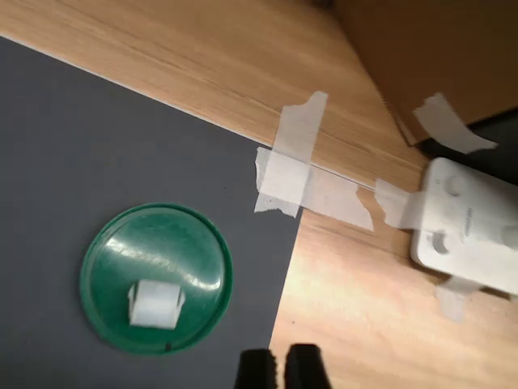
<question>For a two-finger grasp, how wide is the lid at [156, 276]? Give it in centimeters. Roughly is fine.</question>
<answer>approximately 9 cm</answer>
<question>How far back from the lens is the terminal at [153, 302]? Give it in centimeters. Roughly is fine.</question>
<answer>approximately 27 cm</answer>
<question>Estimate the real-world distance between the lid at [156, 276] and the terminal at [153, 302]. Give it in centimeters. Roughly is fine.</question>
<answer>approximately 2 cm</answer>
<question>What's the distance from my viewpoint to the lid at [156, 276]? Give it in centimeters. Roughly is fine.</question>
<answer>approximately 29 cm</answer>
